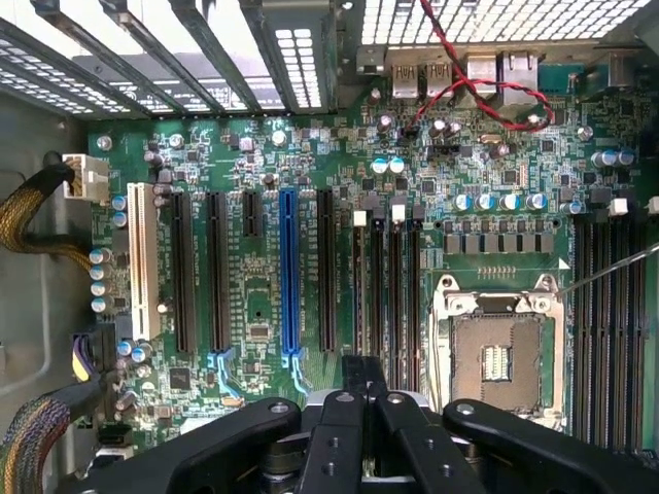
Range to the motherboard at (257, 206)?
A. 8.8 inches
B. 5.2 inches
A.
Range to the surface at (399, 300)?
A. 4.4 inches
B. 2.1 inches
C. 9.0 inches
C.
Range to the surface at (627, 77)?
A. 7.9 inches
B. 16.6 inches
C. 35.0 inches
A.
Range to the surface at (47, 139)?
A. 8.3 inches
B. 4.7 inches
A.
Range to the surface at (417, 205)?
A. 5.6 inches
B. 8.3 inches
B.
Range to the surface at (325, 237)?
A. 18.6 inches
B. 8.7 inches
B.
